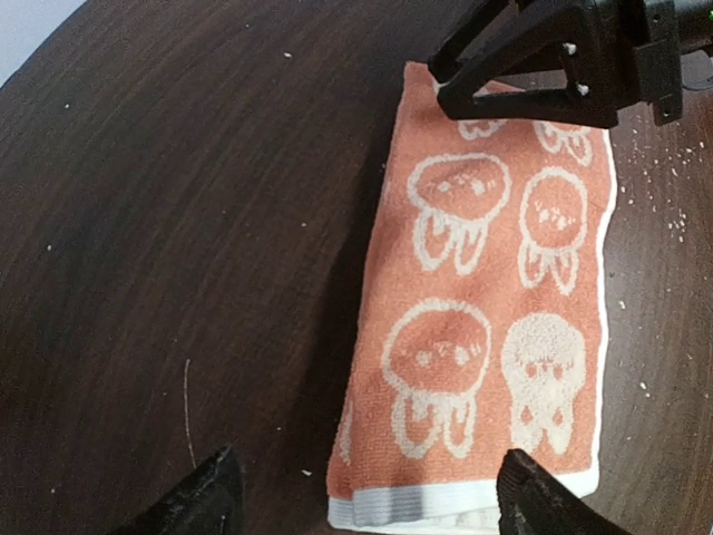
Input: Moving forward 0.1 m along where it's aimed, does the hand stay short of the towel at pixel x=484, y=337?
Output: no
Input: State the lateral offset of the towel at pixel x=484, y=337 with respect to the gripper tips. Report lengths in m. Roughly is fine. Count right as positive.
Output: +0.05
